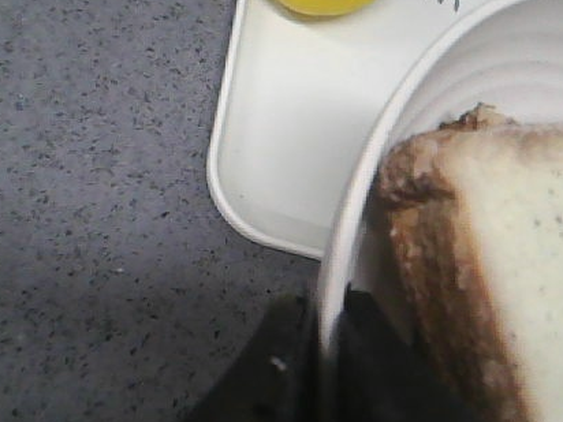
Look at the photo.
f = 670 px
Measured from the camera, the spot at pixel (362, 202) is 12.3 centimetres away.
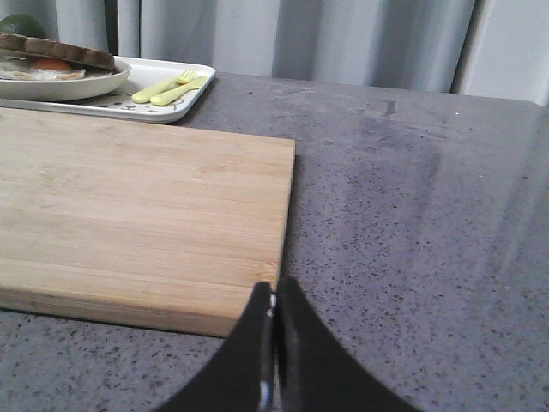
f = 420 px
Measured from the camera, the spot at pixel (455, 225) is 31.7 centimetres away.
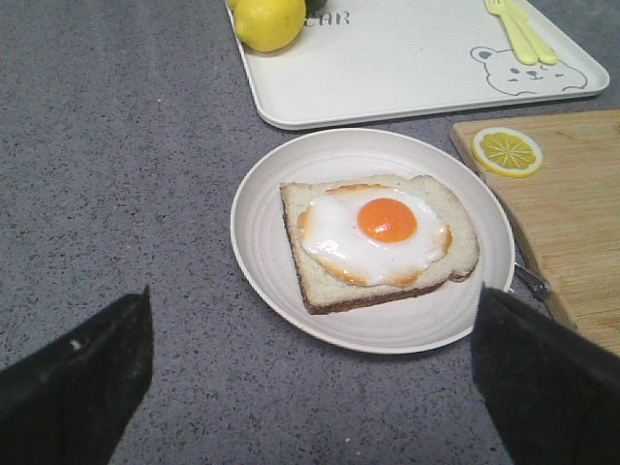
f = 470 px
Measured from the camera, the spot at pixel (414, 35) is 55.8 centimetres away.
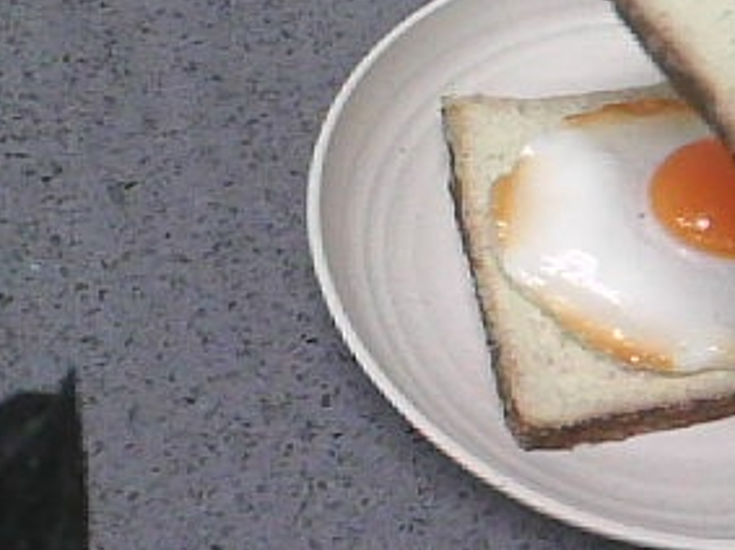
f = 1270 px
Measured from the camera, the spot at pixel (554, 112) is 35.0 centimetres away.
